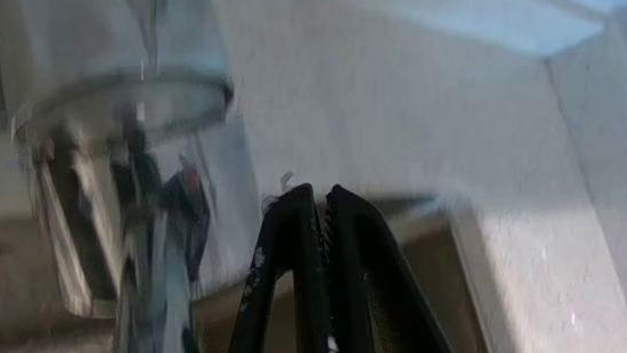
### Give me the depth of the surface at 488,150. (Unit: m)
The depth is 0.484 metres.

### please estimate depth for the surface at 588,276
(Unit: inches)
19.6 inches or so.

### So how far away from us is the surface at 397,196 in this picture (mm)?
388 millimetres or so.

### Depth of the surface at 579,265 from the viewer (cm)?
49.7 centimetres from the camera.

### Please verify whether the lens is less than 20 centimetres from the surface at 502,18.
no

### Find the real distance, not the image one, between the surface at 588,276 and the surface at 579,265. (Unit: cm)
That's roughly 0.9 centimetres.

